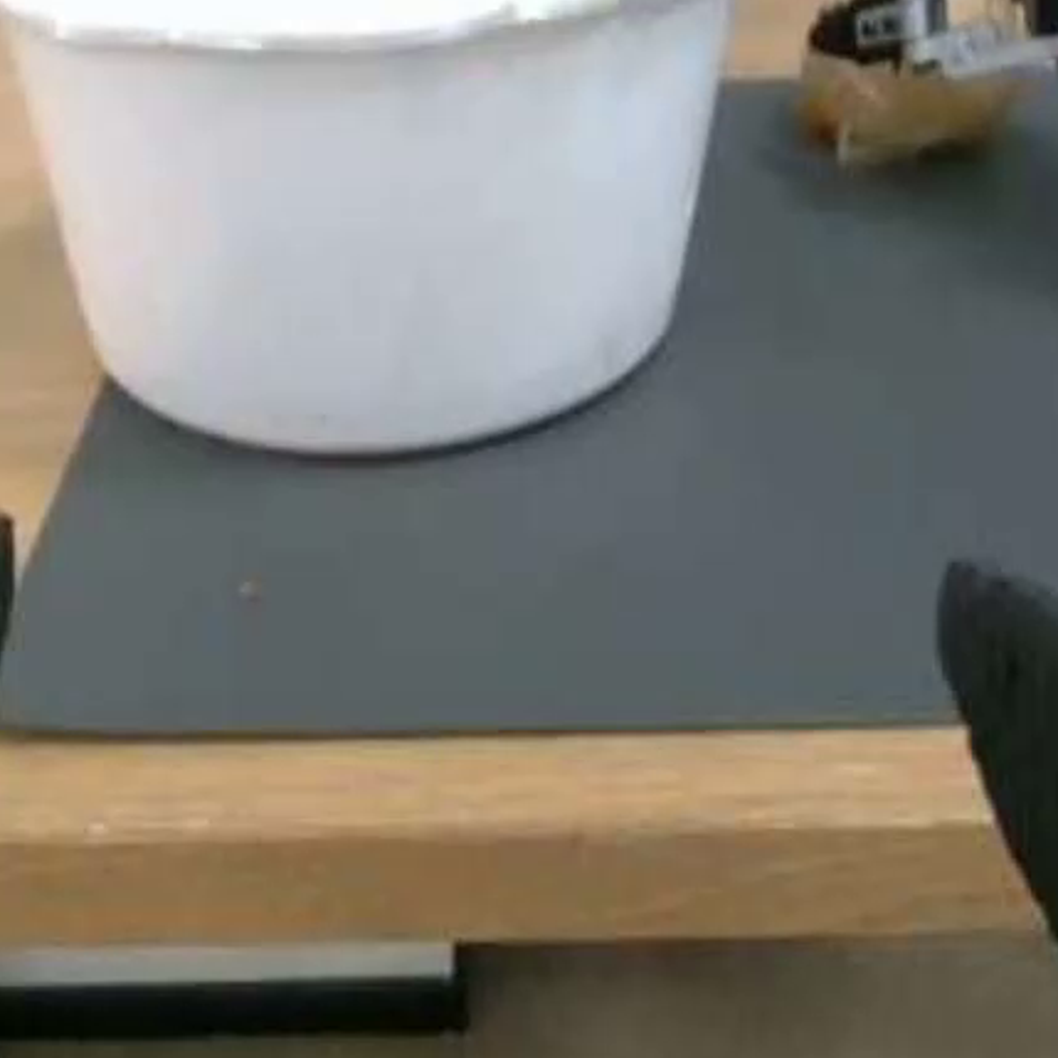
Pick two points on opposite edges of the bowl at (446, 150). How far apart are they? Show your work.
Actual size ~ 18.5 cm
Edge pixels: (44, 164), (707, 142)
Apparent size = sqrt((707 - 44)**2 + (164 - 142)**2) = 663 px
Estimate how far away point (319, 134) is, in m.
0.281
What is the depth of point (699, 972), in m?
1.238
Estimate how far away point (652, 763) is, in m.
0.258
